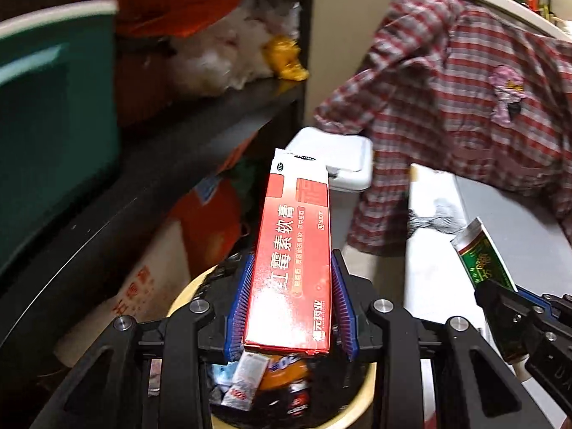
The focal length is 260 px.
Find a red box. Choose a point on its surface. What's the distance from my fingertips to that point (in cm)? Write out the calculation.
Where the fingertips would meet: pixel (292, 259), depth ≈ 13.1 cm
Red box: pixel (290, 291), depth ≈ 10.0 cm
Forward = object depth − fingertip depth = 10.0 − 13.1 = -3.1 cm
Right of the fingertips ≈ 0.0 cm
Down from the fingertips ≈ 0.5 cm
Straight-line distance = √(forward² + right² + down²) = √((-3.1)² + 0.0² + 0.5²) = 3.1 cm
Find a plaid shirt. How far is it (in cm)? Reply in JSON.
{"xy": [454, 89], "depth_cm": 51.6}
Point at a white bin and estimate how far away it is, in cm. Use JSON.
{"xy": [346, 156], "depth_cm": 54.5}
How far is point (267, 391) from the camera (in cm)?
35.4
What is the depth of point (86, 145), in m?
0.161
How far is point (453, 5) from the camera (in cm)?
41.7
